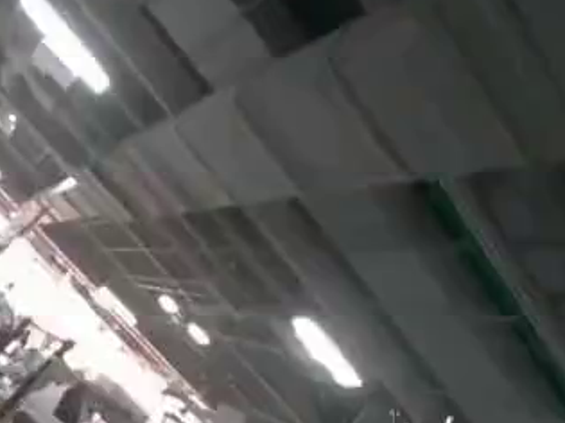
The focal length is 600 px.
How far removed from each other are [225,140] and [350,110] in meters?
1.616

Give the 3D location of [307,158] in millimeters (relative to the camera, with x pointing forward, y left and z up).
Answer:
(4561, -164, 385)

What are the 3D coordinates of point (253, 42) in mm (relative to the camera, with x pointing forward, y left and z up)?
(4784, 245, 1317)

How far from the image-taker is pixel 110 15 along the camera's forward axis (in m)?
5.556

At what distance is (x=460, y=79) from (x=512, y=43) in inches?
13.91

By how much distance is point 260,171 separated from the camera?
5130 mm

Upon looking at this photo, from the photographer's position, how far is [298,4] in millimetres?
4547

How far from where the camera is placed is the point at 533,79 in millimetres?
2938

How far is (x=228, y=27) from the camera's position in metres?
4.872

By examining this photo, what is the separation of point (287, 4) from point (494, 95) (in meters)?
2.032

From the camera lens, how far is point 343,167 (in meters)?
4.319

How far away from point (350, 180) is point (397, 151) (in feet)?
1.804

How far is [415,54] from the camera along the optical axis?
333.4 centimetres

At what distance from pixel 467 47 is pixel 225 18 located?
2335 mm

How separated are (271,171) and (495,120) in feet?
7.005

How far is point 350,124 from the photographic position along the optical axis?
13.149 ft

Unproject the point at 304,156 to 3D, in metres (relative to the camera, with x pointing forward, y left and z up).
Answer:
(4.562, -0.138, 0.399)

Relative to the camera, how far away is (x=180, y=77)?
19.232 feet
